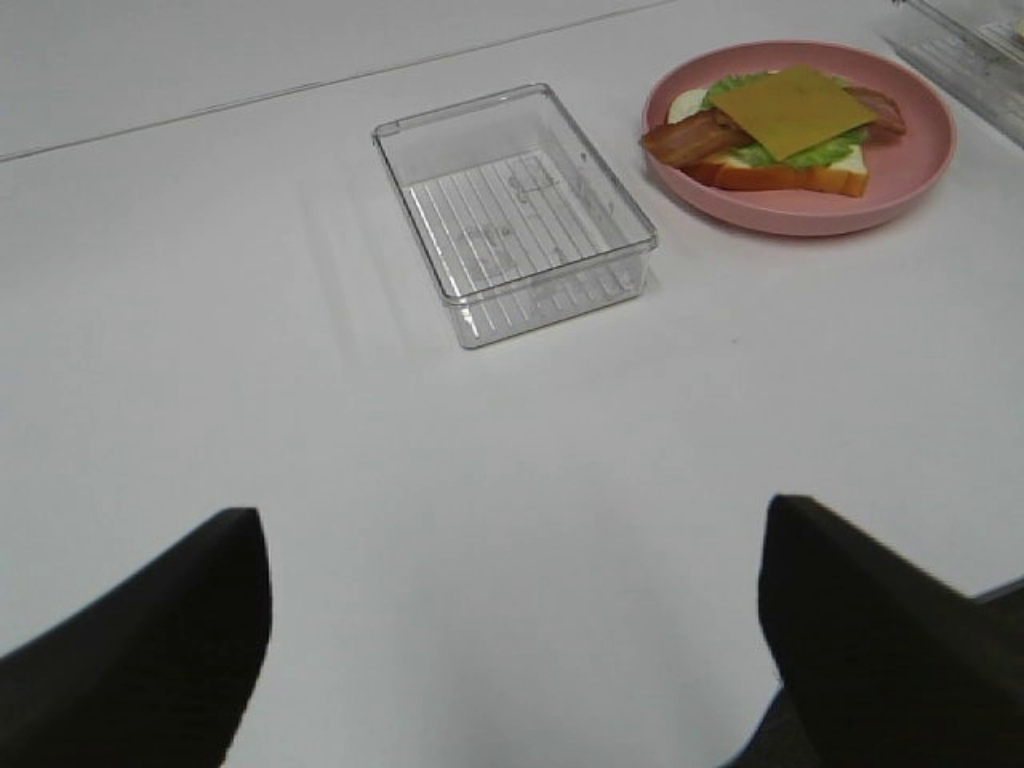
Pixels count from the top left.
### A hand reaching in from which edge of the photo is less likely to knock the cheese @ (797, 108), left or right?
left

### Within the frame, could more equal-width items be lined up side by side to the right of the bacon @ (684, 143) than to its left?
no

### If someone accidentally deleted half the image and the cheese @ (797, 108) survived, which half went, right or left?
left

